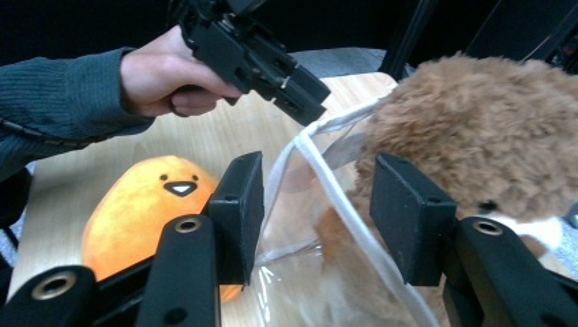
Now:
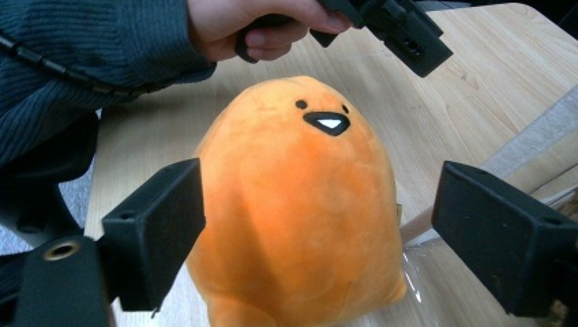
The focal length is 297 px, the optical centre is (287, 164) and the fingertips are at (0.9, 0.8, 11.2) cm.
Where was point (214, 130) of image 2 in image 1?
[108, 194]
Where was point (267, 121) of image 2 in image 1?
[140, 190]
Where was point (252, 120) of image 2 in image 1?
[131, 189]
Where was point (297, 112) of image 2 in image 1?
[160, 182]
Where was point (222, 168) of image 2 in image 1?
[108, 221]
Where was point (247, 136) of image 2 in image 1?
[125, 200]
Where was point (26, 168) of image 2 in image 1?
out of view
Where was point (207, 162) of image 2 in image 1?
[99, 218]
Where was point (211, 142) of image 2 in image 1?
[104, 203]
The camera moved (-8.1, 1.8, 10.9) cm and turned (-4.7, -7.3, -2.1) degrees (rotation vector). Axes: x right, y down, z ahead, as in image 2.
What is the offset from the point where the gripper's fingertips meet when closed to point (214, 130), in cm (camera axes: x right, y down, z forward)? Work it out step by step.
In image 1: (108, 194)
Lens distortion: small
Without the rotation = (108, 194) rotated by (4.7, 7.3, 2.1) degrees = (156, 163)
Shift in x = 156 - 214 = -58 px
Pixels from centre = 156 - 287 = -131 px
Depth = (focal length · move right - pixels from centre · move ahead) / shift = (297 · (-8.1) - (-131) · 10.9) / (-58) = (-2405.7 - (-1427.9)) / (-58) = -977.8 / (-58) = 16.9 cm
Right of the camera = (x - centre x) · depth / focal length = (214 - 287) · 16.9 / 297 = -4.2 cm
Down from the camera = (y - centre y) · depth / focal length = (130 - 164) · 16.9 / 297 = -1.9 cm
From the fingertips = (right, down, depth) - fingertips = (-4.2, -1.9, 16.9) - (0.9, 0.8, 11.2) = (-5.1, -2.7, 5.7) cm
Between the fingers? no
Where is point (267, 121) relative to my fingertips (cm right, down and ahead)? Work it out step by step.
In image 1: (140, 190)
Lens distortion: small
Without the rotation = (140, 190) rotated by (4.7, 7.3, 2.1) degrees = (185, 160)
Shift in x = 185 - 267 = -82 px
Pixels from centre = 185 - 287 = -102 px
Depth = (focal length · move right - pixels from centre · move ahead) / shift = (297 · (-8.1) - (-102) · 10.9) / (-82) = (-2405.7 - (-1111.8)) / (-82) = -1293.9 / (-82) = 15.8 cm
Right of the camera = (x - centre x) · depth / focal length = (267 - 287) · 15.8 / 297 = -1.1 cm
Down from the camera = (y - centre y) · depth / focal length = (121 - 164) · 15.8 / 297 = -2.3 cm
From the fingertips = (right, down, depth) - fingertips = (-1.1, -2.3, 15.8) - (0.9, 0.8, 11.2) = (-2.0, -3.1, 4.6) cm
Between the fingers? no
